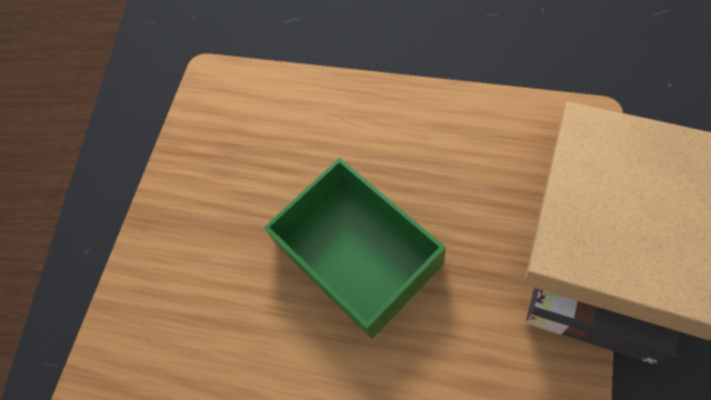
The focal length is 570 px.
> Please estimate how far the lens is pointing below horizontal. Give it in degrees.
64
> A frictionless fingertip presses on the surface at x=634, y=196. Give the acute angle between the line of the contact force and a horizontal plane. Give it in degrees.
73
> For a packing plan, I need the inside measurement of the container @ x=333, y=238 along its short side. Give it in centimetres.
5.2
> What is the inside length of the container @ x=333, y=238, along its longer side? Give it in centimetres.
7.3
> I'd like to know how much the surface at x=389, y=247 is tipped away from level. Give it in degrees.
0
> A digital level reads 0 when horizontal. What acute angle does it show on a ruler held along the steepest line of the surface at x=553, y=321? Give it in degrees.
89
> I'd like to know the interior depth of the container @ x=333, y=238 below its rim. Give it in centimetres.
2.5
